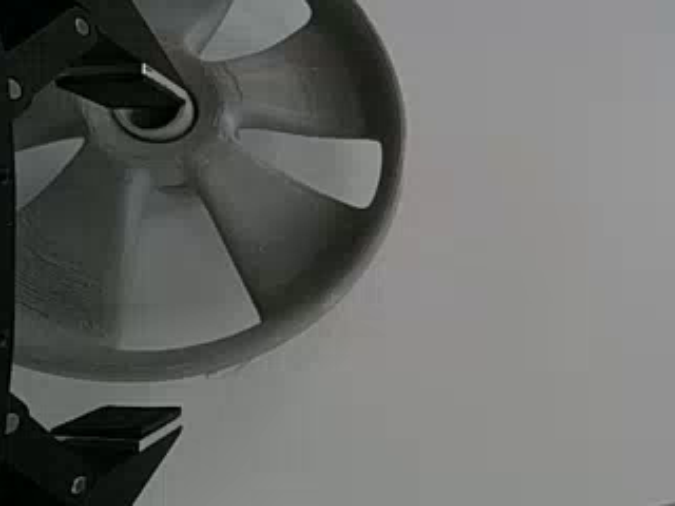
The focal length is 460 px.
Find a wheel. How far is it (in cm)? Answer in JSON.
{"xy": [311, 89], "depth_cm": 29.2}
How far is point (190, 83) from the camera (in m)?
0.245
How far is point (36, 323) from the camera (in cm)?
22.2
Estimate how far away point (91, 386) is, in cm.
31.3
